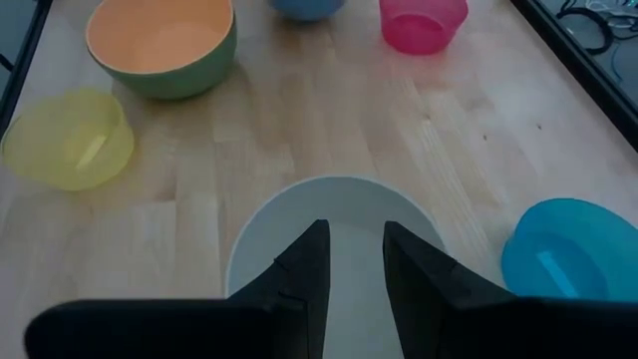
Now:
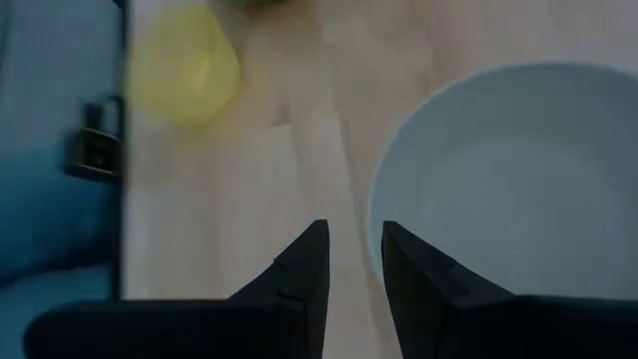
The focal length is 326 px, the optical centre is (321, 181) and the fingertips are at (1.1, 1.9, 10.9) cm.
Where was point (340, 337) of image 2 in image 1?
out of view
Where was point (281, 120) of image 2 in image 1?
[165, 196]
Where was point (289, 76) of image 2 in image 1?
[179, 162]
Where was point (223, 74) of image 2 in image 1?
[117, 152]
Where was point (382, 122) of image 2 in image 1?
[252, 207]
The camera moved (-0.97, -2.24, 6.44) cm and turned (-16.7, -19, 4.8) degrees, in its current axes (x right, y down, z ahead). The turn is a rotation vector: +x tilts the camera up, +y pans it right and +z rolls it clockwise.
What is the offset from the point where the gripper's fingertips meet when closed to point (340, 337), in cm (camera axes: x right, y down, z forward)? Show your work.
Same point in image 1: out of view, so can't triangulate
Depth by eye ≈ 24.1 cm
Right of the camera = (x - centre x) * depth / focal length = (340 - 321) * 24.1 / 326 = 1.4 cm
Down from the camera = (y - centre y) * depth / focal length = (337 - 181) * 24.1 / 326 = 11.5 cm
From the fingertips = (right, down, depth) - fingertips = (1.4, 11.5, 24.1) - (1.1, 1.9, 10.9) = (0.3, 9.6, 13.2) cm
Would the fingertips close on that exact spot? no
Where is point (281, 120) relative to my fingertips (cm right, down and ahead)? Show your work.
Same point in image 1: (165, 196)
Lens distortion: small, but the shift is too small to rely on once the turn is undone
Depth by eye ≈ 30.1 cm
Right of the camera = (x - centre x) * depth / focal length = (281 - 321) * 30.1 / 326 = -3.7 cm
Down from the camera = (y - centre y) * depth / focal length = (120 - 181) * 30.1 / 326 = -5.6 cm
From the fingertips = (right, down, depth) - fingertips = (-3.7, -5.6, 30.1) - (1.1, 1.9, 10.9) = (-4.8, -7.5, 19.2) cm
Would the fingertips close on that exact spot? no
